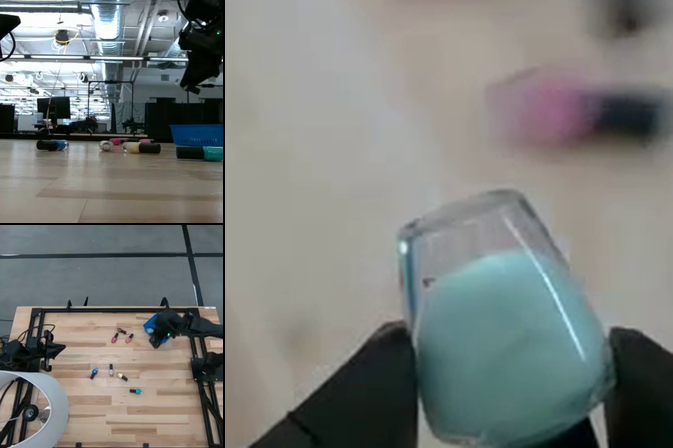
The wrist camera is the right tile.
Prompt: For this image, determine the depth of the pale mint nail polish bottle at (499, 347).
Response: 92mm

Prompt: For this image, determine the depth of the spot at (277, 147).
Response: 280mm

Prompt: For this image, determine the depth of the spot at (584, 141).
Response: 272mm

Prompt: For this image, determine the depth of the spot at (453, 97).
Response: 283mm

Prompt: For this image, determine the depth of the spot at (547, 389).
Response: 91mm

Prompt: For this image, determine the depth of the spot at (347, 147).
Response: 279mm

